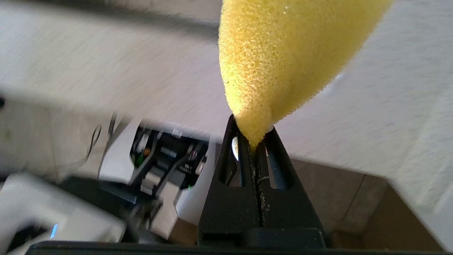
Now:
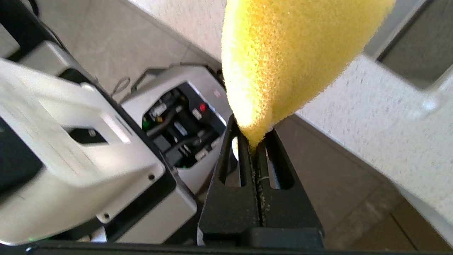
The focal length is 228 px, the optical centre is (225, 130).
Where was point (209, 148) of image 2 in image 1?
[205, 160]
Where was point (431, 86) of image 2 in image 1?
hidden
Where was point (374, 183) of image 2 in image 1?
hidden
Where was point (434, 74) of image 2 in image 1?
hidden
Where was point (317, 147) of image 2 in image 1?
hidden
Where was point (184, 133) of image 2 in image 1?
[174, 155]
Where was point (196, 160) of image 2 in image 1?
[197, 175]
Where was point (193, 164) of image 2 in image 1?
[195, 180]
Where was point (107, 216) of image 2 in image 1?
out of view
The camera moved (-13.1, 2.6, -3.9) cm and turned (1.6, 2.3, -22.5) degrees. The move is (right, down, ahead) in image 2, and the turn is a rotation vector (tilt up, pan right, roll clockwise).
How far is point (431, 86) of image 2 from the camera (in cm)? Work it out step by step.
Match in image 1: hidden, so can't triangulate
Depth by eye ≈ 26.4 cm
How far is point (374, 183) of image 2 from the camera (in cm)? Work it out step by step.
Match in image 1: hidden, so can't triangulate
Depth by eye ≈ 126.9 cm
